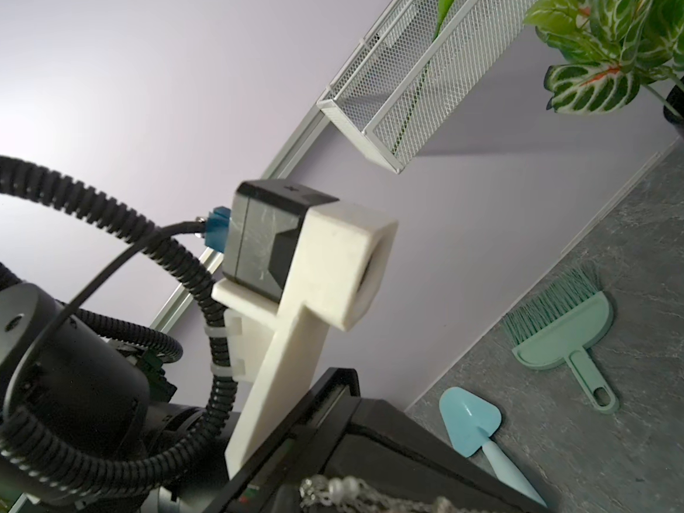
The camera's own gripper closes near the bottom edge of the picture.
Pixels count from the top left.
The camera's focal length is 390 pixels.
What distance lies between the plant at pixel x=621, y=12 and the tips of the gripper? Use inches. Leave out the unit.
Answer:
13.9
